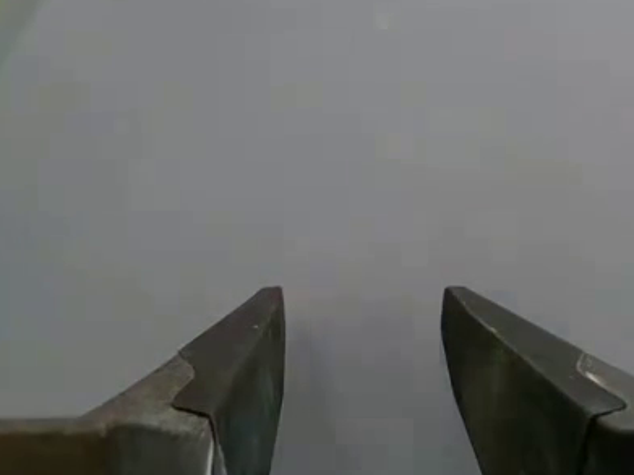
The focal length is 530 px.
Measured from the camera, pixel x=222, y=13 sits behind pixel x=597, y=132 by three centimetres.
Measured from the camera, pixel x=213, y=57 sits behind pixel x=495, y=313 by seven centimetres.
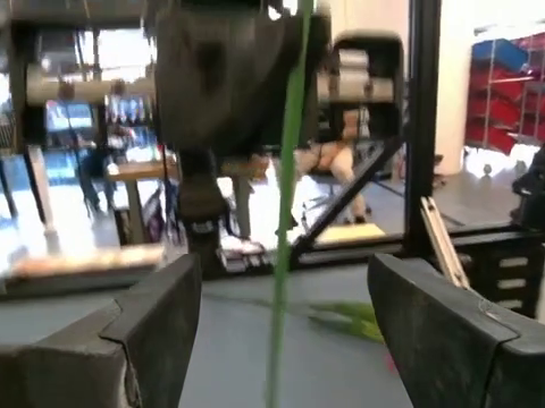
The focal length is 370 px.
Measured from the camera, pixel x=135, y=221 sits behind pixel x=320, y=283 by one hundred forty-one centimetres.
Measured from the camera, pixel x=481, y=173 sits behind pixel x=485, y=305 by four hundred nineteen centimetres.
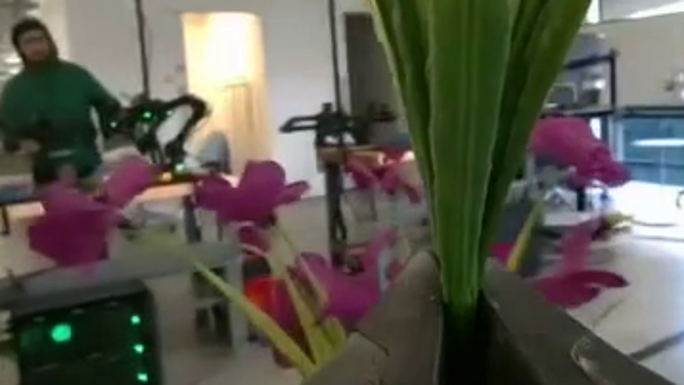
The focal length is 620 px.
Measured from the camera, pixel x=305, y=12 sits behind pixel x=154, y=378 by two hundred forty-five centimetres.
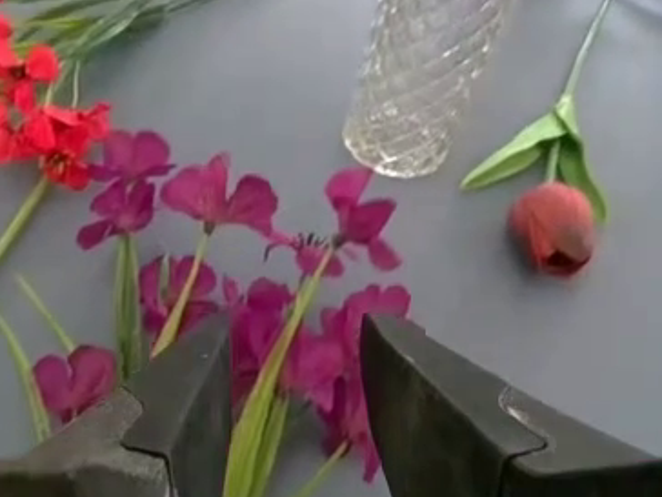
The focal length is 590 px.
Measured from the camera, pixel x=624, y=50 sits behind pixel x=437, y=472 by thirty-five centimetres.
